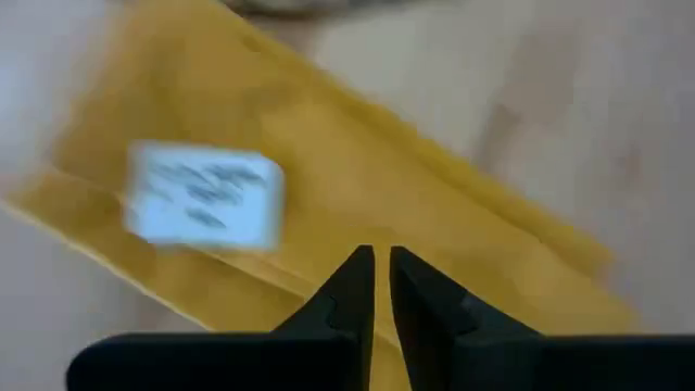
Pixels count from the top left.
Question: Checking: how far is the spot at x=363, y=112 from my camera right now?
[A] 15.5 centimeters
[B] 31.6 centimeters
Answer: A

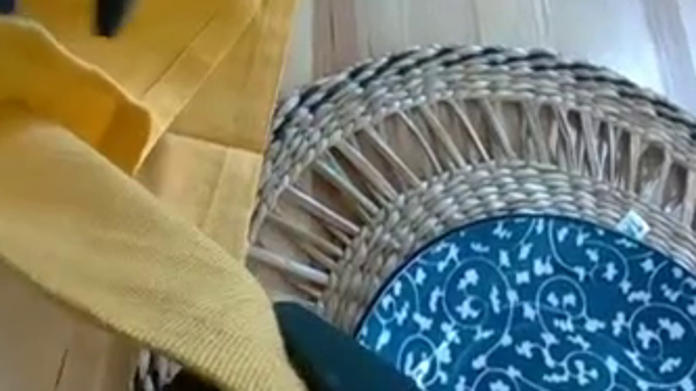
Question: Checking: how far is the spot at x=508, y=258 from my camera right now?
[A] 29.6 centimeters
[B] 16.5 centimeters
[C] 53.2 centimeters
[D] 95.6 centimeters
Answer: A

